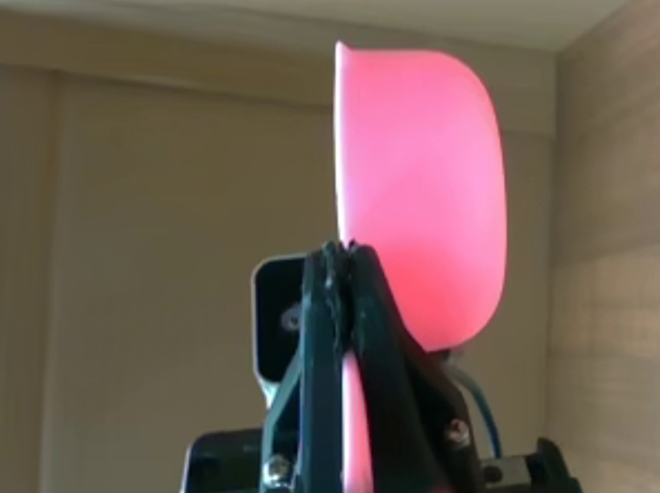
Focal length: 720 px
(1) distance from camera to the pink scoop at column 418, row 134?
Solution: Around 14.2 cm.
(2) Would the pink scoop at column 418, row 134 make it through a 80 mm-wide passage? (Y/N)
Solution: Y.
